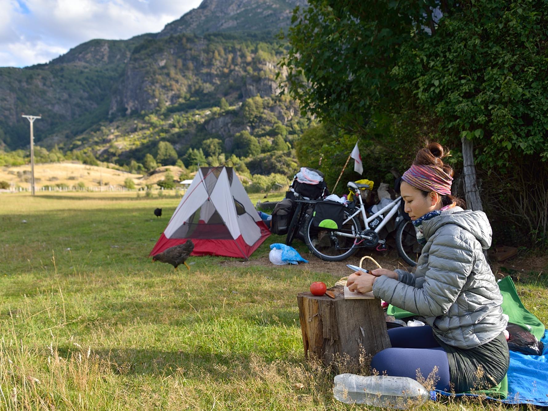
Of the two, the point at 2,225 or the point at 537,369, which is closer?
the point at 537,369

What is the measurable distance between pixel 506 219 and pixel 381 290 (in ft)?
17.4

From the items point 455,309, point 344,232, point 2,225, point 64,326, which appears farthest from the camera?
point 2,225

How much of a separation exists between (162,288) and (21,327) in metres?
1.63

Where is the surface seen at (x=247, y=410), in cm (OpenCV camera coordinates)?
(-16, 126, 233)

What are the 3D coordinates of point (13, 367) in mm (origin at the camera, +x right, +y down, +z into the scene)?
(-1897, 1183, 2798)

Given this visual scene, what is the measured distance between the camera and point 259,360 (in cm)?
291

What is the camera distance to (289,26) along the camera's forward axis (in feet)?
26.2

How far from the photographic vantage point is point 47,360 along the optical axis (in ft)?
9.87

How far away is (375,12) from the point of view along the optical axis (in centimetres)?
647

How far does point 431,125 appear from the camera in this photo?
6.38m

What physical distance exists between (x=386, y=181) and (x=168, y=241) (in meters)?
4.58

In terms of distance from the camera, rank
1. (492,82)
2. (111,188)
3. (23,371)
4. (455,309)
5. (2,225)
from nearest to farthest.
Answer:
1. (455,309)
2. (23,371)
3. (492,82)
4. (2,225)
5. (111,188)

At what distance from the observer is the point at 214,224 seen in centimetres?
758

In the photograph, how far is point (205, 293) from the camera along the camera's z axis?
4812mm

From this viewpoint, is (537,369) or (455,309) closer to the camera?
(455,309)

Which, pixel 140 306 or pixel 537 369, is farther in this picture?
pixel 140 306

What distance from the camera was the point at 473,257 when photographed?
1.99 m

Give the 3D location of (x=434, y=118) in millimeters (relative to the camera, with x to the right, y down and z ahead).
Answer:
(2652, -1446, 6170)

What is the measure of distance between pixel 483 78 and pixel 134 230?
9360 mm

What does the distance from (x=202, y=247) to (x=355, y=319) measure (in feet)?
17.2

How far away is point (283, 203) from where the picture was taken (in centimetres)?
734

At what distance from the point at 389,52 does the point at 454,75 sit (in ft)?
4.33
